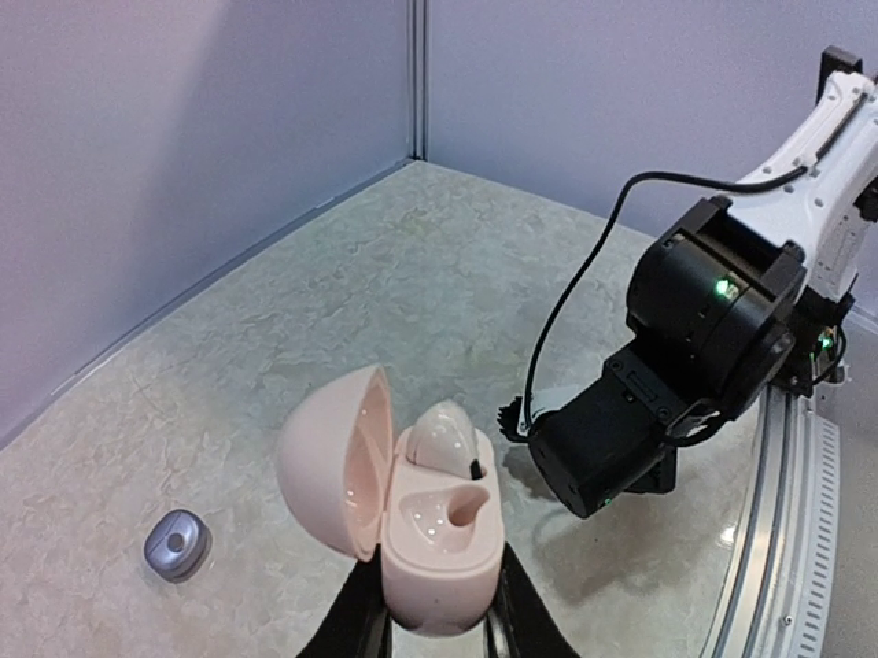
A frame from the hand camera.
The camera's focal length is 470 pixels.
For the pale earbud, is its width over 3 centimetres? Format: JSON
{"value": false}
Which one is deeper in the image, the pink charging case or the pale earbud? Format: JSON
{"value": "pale earbud"}
